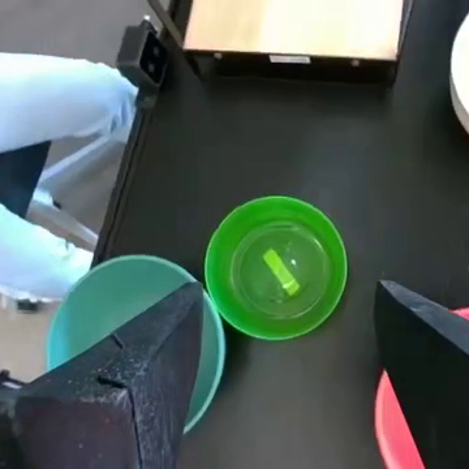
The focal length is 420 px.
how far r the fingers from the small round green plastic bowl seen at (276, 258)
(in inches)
11.2 inches
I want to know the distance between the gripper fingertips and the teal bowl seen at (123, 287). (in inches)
11.4 inches
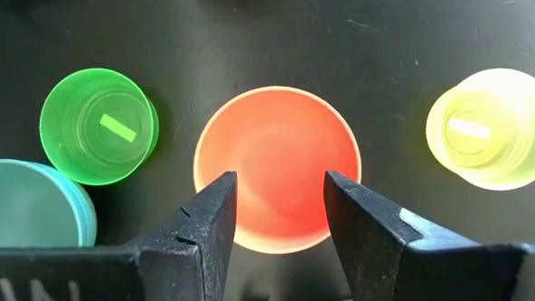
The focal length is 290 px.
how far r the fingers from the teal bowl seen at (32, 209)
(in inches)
13.5 inches
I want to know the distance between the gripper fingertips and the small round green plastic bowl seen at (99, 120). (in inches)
12.0 inches
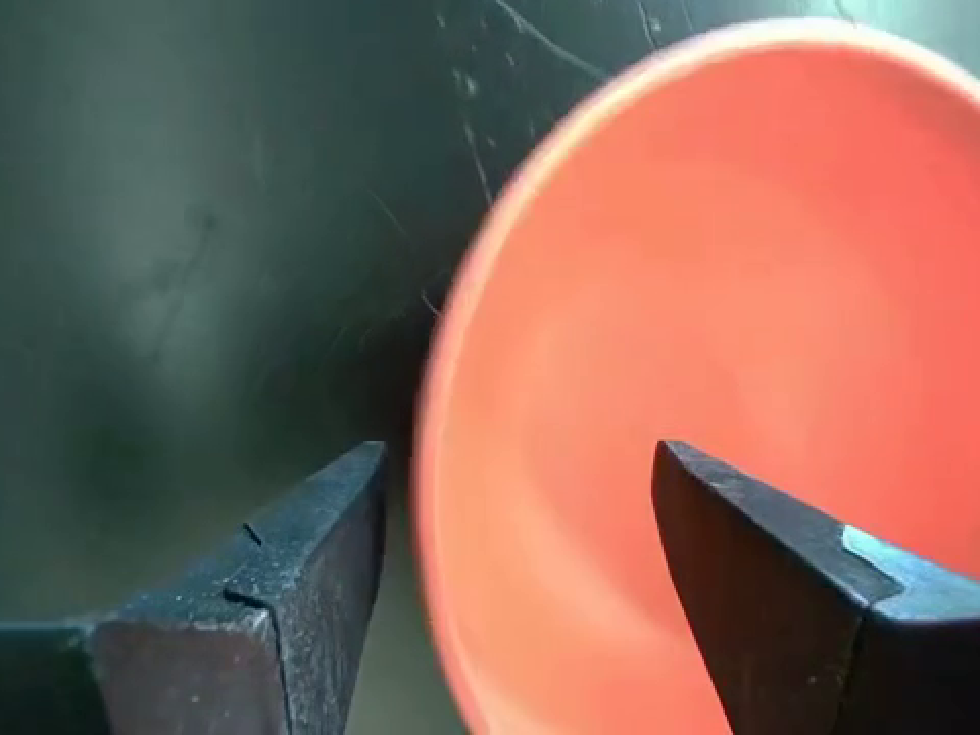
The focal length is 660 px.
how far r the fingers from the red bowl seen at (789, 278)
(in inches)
3.6 inches
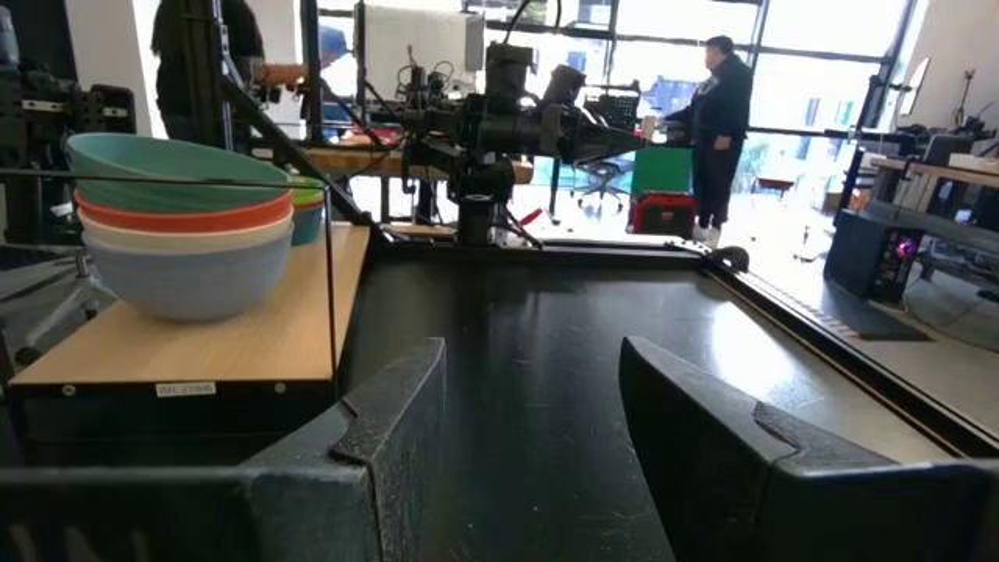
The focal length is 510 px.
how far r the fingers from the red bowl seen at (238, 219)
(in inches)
13.9 inches
